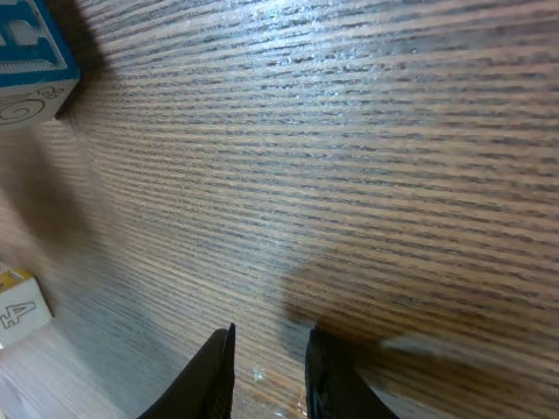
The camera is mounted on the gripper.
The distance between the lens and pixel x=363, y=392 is 63 mm.
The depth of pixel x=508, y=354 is 69 mm.
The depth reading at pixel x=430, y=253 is 70 mm.
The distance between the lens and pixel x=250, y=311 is 107 mm.
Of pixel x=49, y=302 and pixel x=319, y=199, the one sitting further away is pixel x=49, y=302.
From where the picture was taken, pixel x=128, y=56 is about 95 mm away.
